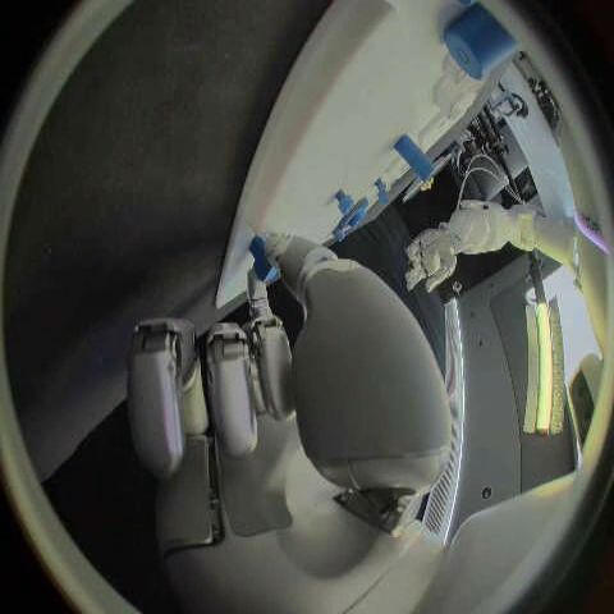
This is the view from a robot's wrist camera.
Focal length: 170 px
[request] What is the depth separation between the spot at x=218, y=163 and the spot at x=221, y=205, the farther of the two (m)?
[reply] about 0.022 m
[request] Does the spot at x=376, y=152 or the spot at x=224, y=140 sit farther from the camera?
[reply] the spot at x=376, y=152
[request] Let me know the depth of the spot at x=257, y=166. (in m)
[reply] about 0.072 m
